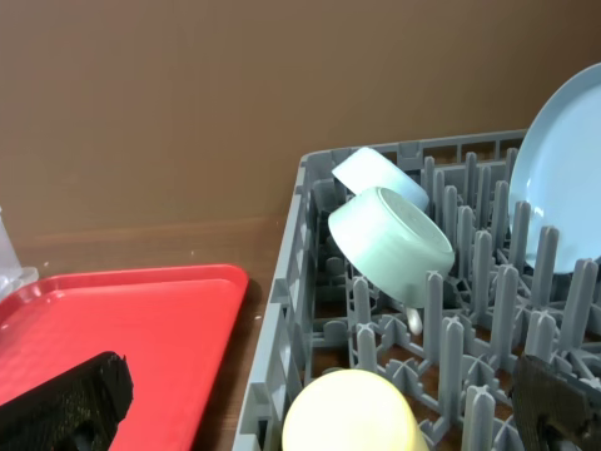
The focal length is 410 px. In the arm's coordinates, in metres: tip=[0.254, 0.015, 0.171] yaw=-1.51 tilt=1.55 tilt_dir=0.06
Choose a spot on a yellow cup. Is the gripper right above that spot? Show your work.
Yellow cup: pixel (348, 411)
Where the gripper would land: below the picture
Error right in the picture ≈ 0.003 m
Error up in the picture ≈ 0.055 m
Picture right, in the arm's axes = (cos(yaw), sin(yaw)) = (cos(-1.51), sin(-1.51)) = (0.061, -0.998)
Picture up, in the arm's axes = (-sin(yaw), cos(yaw)) = (0.998, 0.061)
Move = error right × picture right + error up × picture up = 0.003 × (0.061, -0.998) + 0.055 × (0.998, 0.061) = (0.055, 0.000) m
Goal = tip + move = (0.254, 0.015) + (0.055, 0.000) = (0.309, 0.015) m
Distance to move = √(0.055² + 0.000²) = 0.055 m
Lined up (within 0.02 m)? 0.055 ≥ 0.02, so no
